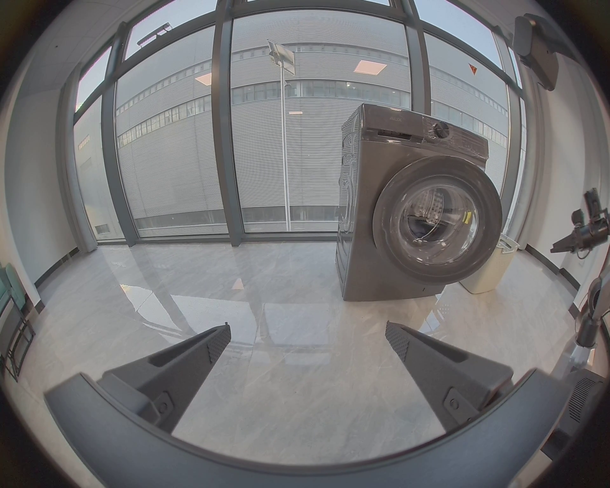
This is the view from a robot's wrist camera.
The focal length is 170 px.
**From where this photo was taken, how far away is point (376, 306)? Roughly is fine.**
30 in

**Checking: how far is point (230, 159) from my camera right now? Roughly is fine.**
43 in

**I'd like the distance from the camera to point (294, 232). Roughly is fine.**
56 in

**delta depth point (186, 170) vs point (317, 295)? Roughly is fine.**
12 in

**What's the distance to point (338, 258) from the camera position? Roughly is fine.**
38 in

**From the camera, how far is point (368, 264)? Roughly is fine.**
26 in

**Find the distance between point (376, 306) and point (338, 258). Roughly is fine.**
14 in

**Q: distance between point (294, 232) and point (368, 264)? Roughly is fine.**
34 in

